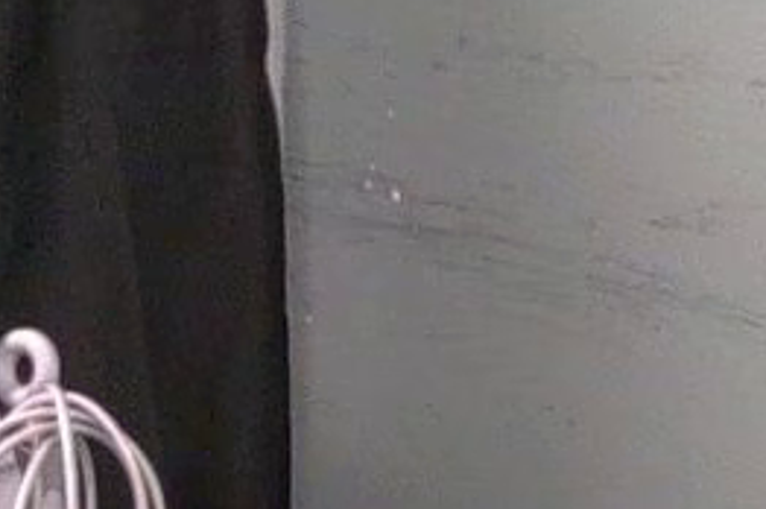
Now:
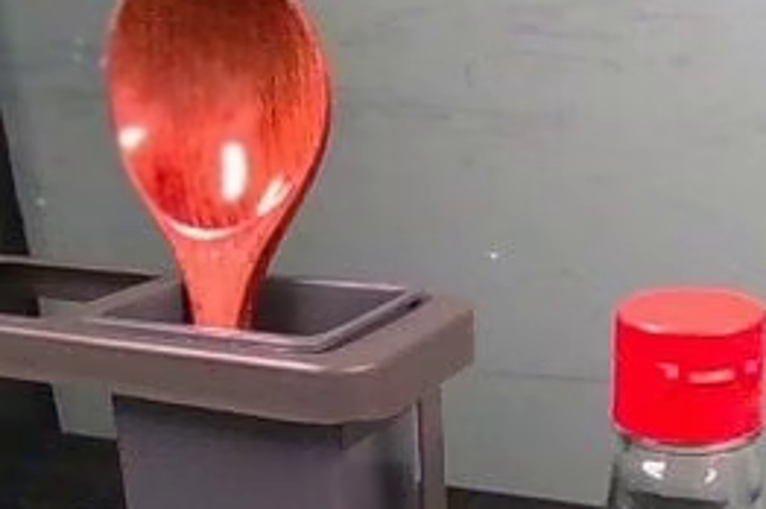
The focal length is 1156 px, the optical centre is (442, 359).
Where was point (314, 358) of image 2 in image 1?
out of view
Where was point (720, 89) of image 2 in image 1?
out of view
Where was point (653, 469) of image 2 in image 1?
out of view
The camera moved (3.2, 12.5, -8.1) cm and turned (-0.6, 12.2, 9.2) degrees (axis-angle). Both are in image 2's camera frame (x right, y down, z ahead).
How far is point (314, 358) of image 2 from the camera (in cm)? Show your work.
In image 1: out of view, so can't triangulate
Depth by eye ≈ 22.8 cm
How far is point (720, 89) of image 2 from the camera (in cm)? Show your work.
In image 1: out of view, so can't triangulate
Depth by eye ≈ 74.5 cm
